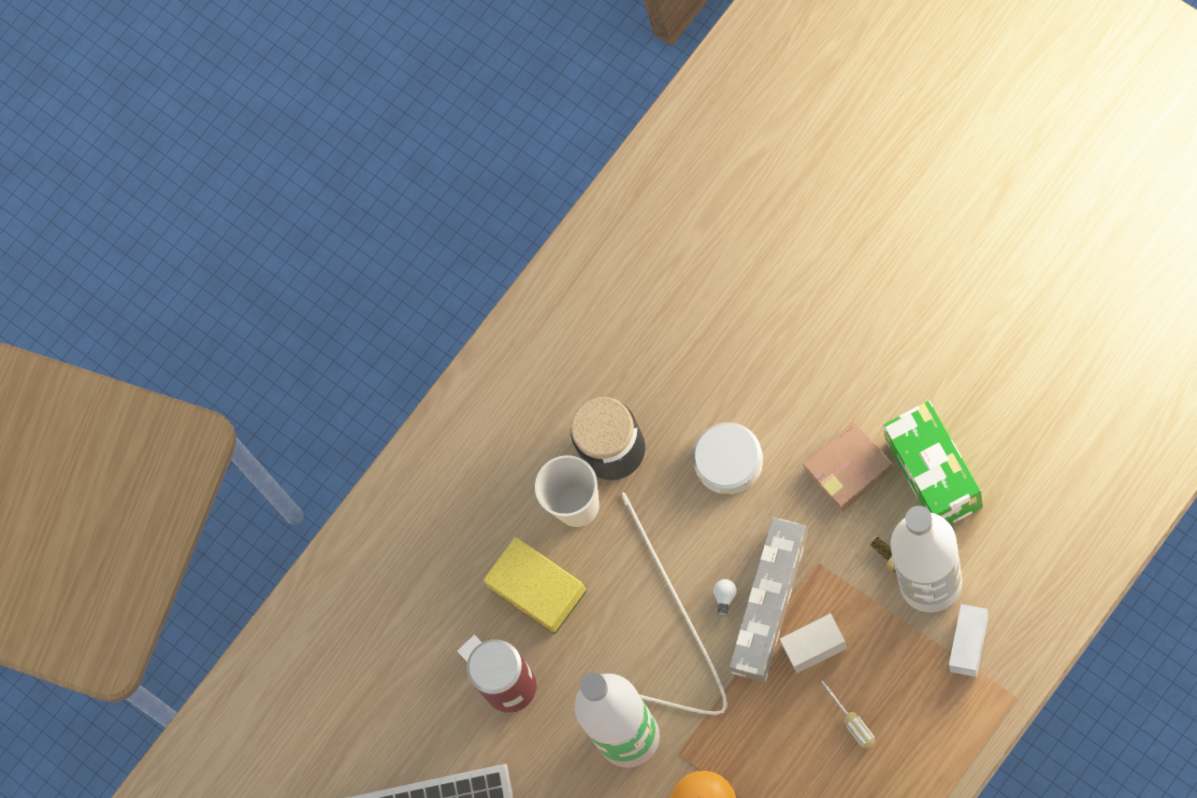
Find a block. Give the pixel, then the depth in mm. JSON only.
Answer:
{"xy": [814, 643], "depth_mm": 3878}

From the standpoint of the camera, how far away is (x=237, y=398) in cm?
512.0

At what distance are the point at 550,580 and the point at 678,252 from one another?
1.506ft

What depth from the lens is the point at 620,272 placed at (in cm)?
409.5

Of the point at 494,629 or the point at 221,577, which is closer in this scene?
the point at 494,629

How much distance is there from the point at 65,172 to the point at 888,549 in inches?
74.99

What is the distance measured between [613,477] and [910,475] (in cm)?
37.2

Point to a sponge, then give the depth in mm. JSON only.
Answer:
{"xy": [535, 585], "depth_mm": 3951}

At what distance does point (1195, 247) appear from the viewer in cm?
399.7

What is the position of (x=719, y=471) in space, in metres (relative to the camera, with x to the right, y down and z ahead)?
(0.148, 0.089, 3.964)

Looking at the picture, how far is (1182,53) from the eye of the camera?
13.363ft

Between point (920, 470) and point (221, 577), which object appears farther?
point (221, 577)

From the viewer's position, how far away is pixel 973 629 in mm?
3856

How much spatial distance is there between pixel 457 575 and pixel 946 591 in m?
0.611

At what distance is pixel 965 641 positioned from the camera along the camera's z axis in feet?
12.642

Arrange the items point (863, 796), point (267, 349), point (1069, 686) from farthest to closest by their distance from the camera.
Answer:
1. point (267, 349)
2. point (1069, 686)
3. point (863, 796)

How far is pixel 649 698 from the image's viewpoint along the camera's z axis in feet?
12.873

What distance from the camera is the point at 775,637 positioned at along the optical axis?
153.71 inches

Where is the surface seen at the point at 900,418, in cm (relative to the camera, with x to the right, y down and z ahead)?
(36.4, 2.3, 390.8)
